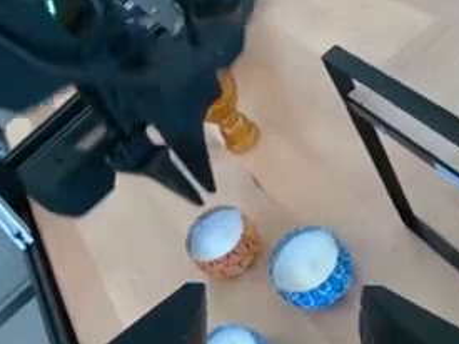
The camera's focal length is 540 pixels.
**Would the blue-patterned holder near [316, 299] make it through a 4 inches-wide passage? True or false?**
true

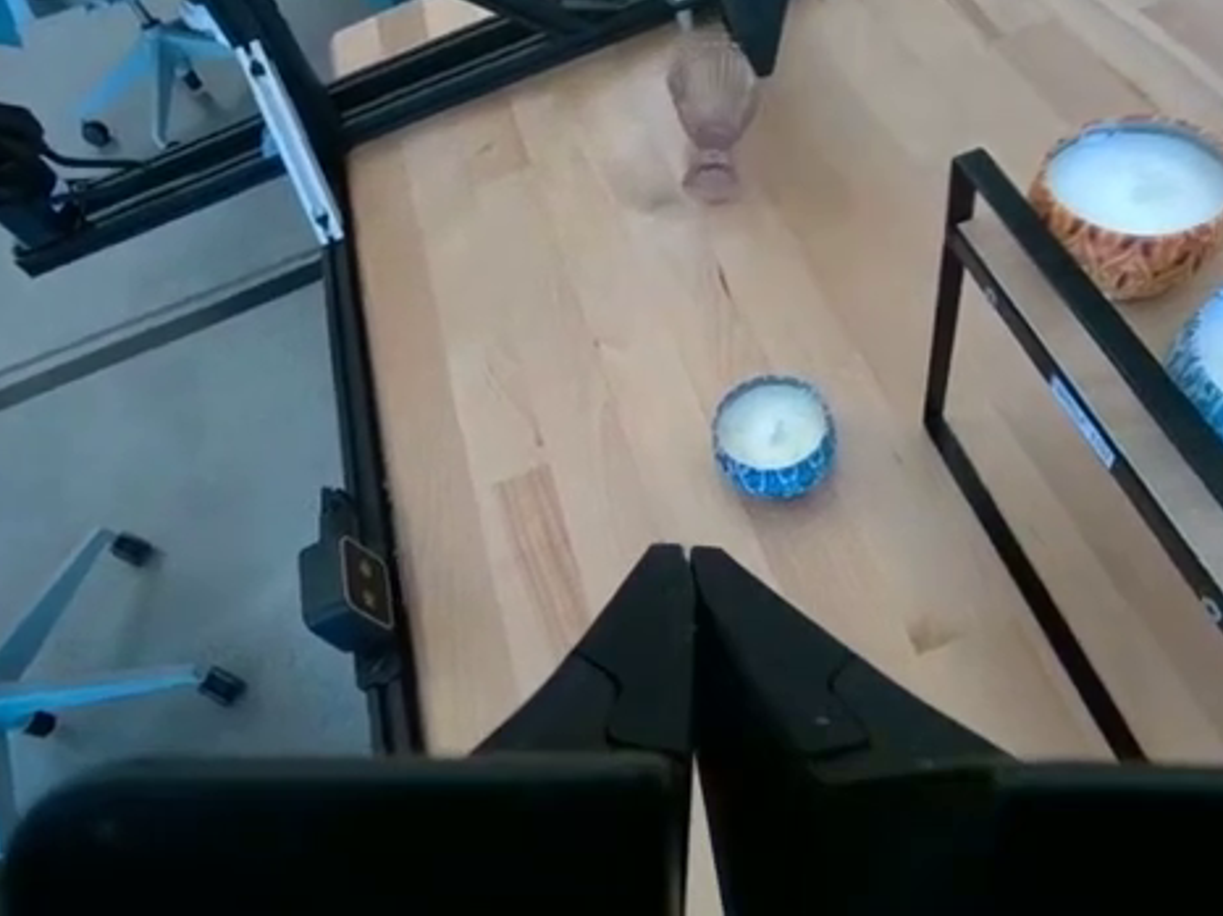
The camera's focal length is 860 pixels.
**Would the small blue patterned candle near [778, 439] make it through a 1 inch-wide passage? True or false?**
false

